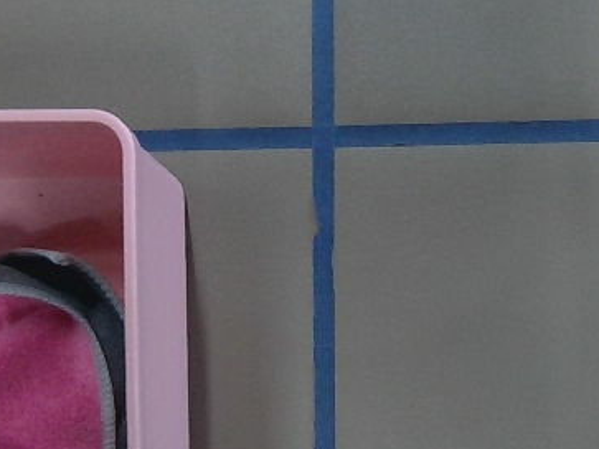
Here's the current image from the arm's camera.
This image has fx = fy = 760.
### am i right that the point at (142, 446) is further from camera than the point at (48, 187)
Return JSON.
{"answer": false}

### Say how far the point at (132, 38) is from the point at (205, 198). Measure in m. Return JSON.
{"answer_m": 0.083}

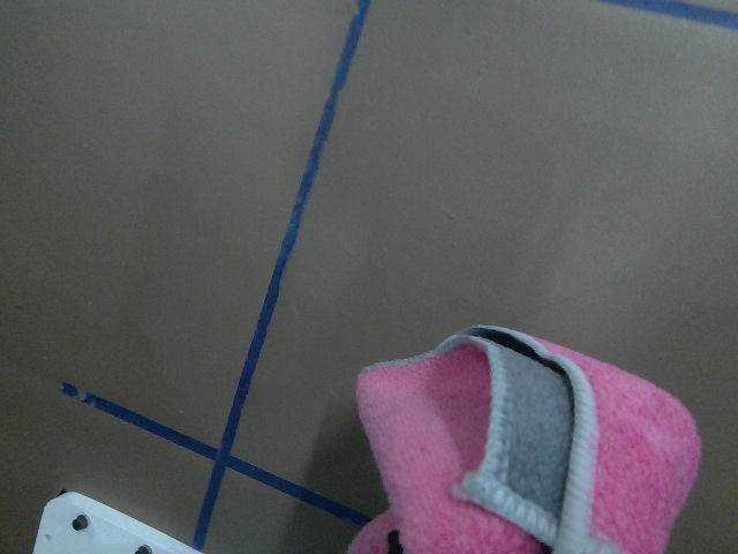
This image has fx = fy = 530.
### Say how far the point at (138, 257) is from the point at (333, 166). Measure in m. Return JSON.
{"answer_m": 0.176}

